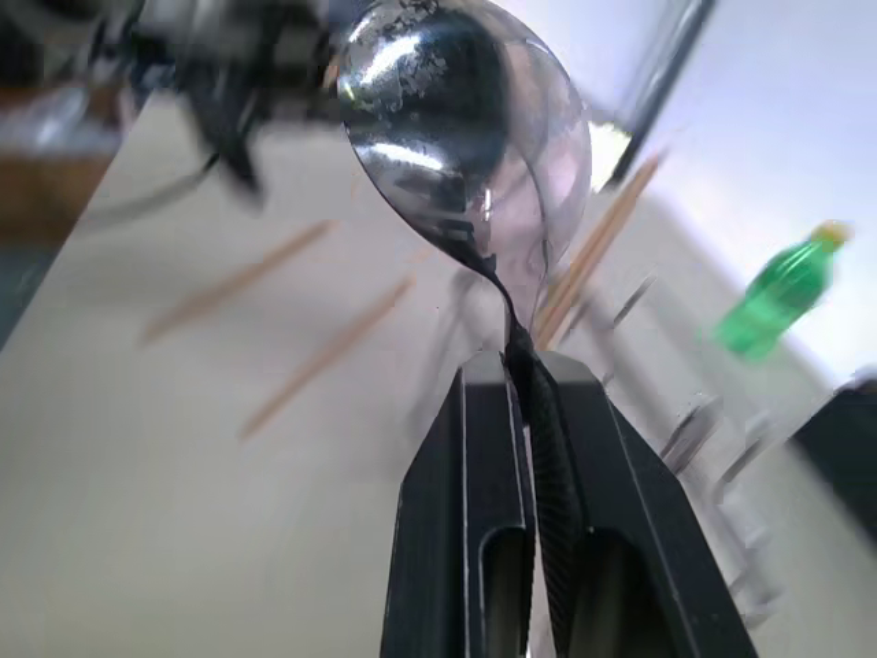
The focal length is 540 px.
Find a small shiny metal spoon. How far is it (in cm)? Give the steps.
Pixel: (463, 117)
Opposite edges: (355, 25), (577, 223)
Size in pixels = sqrt((577 - 355)^2 + (223 - 25)^2) = 297 px
Physical size: about 6.3 cm
Depth = focal length * physical size / size in pixels = 540 * 6.3 / 297 = 11.5 cm
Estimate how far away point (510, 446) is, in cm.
6.7
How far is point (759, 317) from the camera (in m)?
0.612
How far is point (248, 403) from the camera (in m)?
0.392
